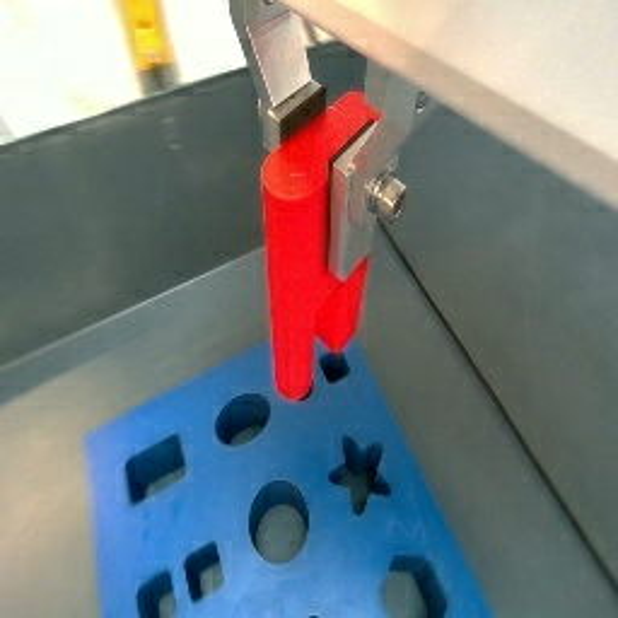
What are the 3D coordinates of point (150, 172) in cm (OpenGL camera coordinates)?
(-14.8, 10.0, -36.6)

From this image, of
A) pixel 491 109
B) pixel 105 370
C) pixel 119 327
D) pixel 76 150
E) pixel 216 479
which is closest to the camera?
pixel 491 109

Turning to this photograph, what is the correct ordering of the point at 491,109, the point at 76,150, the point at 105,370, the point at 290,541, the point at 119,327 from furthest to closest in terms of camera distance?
the point at 119,327
the point at 105,370
the point at 76,150
the point at 290,541
the point at 491,109

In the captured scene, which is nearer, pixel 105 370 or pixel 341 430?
pixel 341 430

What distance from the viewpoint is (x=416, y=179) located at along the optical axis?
1.425ft

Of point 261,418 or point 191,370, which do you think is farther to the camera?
point 191,370

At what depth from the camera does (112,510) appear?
0.884 feet

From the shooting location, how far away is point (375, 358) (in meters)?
0.385

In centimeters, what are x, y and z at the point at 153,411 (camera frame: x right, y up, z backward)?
(-12.1, -6.3, -30.4)

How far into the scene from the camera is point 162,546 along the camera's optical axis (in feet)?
0.849

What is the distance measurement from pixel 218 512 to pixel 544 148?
0.264 metres

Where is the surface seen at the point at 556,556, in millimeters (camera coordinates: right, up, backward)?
(205, -150, -301)

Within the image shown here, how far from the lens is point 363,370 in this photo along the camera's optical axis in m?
0.323

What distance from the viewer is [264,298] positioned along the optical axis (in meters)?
0.421

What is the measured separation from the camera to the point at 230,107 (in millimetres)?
371

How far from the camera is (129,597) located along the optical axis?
245mm

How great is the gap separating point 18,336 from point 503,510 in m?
0.472

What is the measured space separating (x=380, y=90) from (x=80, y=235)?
1.149ft

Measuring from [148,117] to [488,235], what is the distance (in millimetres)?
338

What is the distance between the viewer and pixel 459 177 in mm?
398

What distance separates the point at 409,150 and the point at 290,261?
356 millimetres

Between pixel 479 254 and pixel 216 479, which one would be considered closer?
pixel 216 479

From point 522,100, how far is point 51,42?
1.602ft
